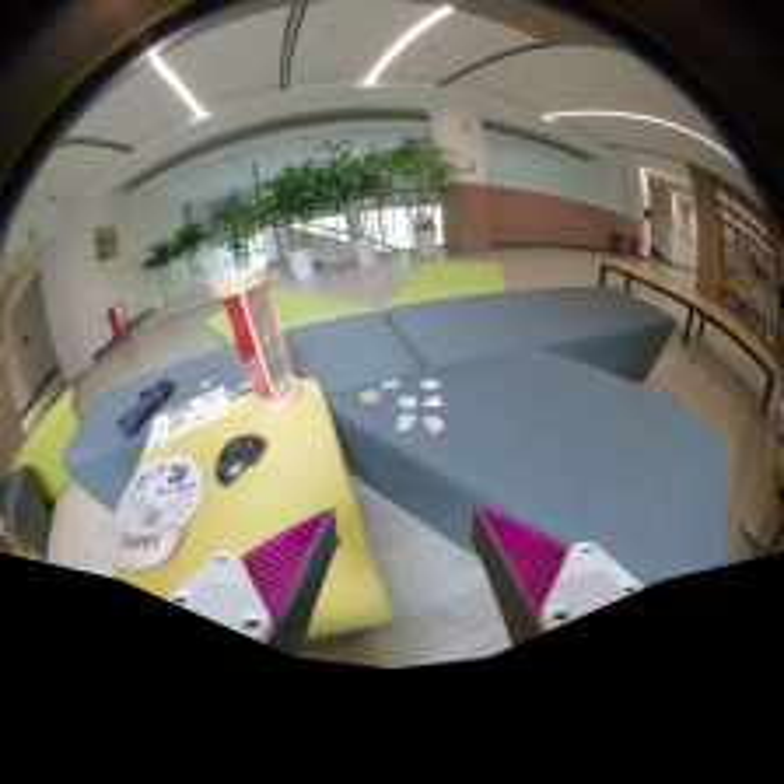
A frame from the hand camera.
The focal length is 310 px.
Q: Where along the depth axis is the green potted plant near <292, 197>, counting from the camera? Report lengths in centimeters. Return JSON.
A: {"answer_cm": 312.5}
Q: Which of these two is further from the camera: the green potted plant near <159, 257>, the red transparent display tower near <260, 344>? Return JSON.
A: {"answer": "green potted plant"}
